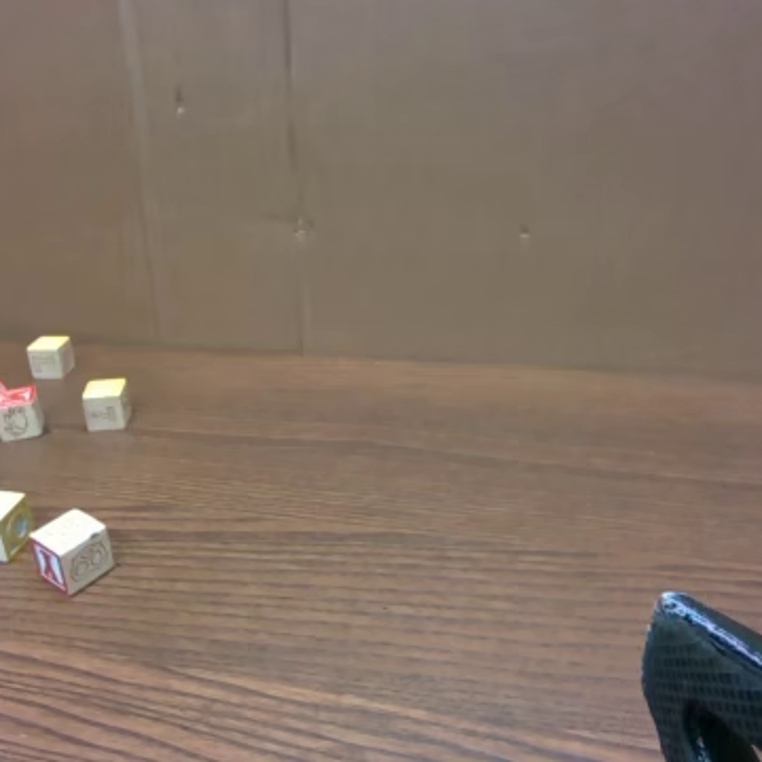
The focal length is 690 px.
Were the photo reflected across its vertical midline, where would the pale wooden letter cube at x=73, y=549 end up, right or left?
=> Right.
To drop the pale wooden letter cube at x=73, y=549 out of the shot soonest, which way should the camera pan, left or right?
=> Right.
